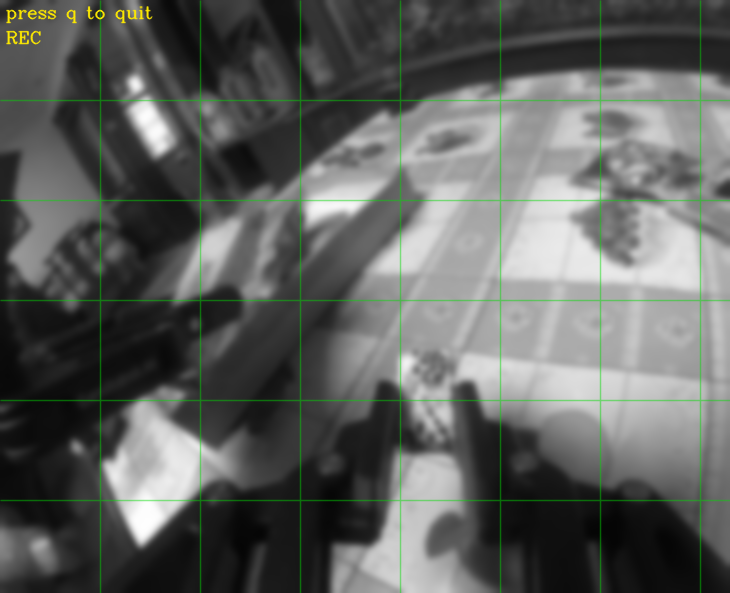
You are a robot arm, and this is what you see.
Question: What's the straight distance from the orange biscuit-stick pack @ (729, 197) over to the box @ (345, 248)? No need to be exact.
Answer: I'd say 297 mm.

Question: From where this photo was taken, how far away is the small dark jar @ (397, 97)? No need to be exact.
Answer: It's roughly 624 mm from the lens.

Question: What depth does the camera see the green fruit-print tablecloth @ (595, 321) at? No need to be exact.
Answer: It's about 180 mm away.

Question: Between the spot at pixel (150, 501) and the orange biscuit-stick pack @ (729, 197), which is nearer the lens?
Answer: Closer: the orange biscuit-stick pack @ (729, 197)

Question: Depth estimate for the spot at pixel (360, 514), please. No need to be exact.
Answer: Depth: 68 mm.

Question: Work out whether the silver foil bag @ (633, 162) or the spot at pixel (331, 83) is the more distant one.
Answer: Looks like the spot at pixel (331, 83).

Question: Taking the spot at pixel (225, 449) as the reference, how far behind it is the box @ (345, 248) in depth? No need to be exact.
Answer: The box @ (345, 248) sits 54 mm further back.

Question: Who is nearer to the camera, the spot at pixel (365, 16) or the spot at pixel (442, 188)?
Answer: The nearer one is the spot at pixel (442, 188).

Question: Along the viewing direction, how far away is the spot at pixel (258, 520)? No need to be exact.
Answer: Roughly 67 mm.

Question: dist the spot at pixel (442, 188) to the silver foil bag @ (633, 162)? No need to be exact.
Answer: Close to 190 mm.

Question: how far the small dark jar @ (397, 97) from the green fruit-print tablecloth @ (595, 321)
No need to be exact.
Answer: The distance is about 593 mm.

